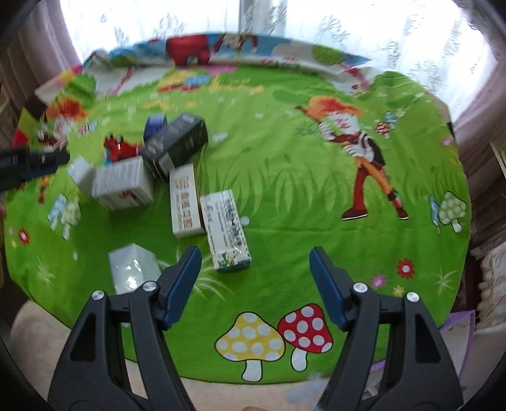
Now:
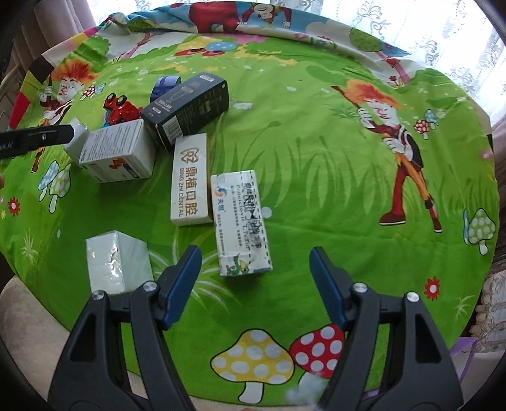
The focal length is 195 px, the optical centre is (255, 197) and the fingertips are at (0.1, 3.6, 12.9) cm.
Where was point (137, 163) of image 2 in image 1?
[142, 193]
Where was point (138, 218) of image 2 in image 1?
[146, 236]
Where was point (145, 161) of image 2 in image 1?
[147, 191]
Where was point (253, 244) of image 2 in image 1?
[235, 243]
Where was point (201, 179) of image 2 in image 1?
[193, 200]
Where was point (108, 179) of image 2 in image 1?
[117, 207]
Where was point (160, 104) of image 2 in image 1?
[154, 144]
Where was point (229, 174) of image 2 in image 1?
[213, 195]
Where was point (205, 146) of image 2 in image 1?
[193, 174]
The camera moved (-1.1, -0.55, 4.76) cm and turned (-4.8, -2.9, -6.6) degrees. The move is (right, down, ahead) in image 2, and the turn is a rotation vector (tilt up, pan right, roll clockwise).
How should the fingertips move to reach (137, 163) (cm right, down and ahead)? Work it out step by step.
In image 1: (142, 193)
Lens distortion: noticeable, but triangulation still works here
With the camera's turn undone = (142, 193) rotated by (4.8, 2.9, 6.6) degrees = (156, 165)
Parallax in x = 156 − 137 = 19 px
Pixels from centre = 156 − 255 = -99 px
Depth = (focal length × move right − pixels from centre × move ahead) ÷ parallax = (195 × (-1.1) − (-99) × 4.76) ÷ 19 = (-214.5 − (-471.24)) ÷ 19 = 256.74 ÷ 19 = 13.5 cm
Right of the camera ≈ -9.5 cm
Down from the camera ≈ -2.7 cm
Offset = (right, down, depth) − fingertips = (-9.5, -2.7, 13.5) − (0.1, 3.6, 12.9) = (-9.6, -6.3, 0.6) cm
Would the fingertips close on that exact spot? no
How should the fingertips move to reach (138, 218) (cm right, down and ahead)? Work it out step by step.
In image 1: (146, 236)
Lens distortion: too large to triangulate
Estimated depth ≈ 14.7 cm
Right of the camera ≈ -10.2 cm
Down from the camera ≈ 1.9 cm
Offset = (right, down, depth) − fingertips = (-10.2, 1.9, 14.7) − (0.1, 3.6, 12.9) = (-10.3, -1.7, 1.8) cm
Would the fingertips close on that exact spot? no
